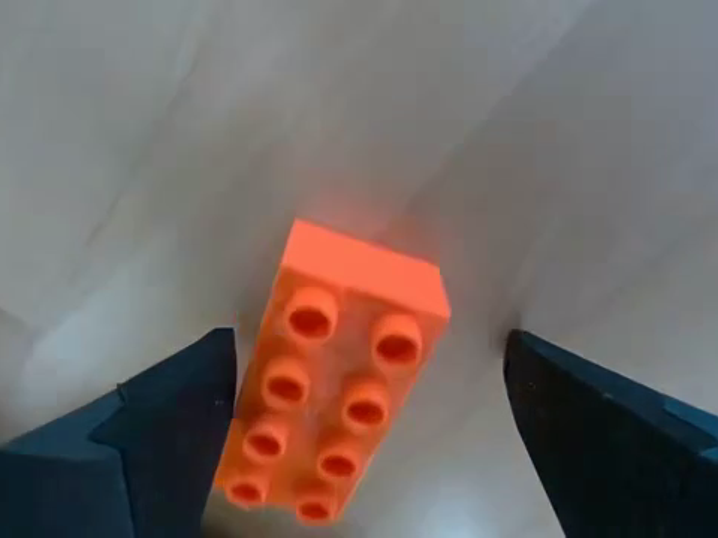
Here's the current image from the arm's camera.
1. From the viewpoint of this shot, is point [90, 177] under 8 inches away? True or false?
True.
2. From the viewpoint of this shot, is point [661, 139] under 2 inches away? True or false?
False.
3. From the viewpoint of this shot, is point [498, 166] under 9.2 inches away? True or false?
True.
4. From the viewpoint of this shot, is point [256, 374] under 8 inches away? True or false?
True.
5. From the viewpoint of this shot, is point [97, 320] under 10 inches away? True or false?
True.
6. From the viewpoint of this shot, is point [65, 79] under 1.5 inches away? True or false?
False.
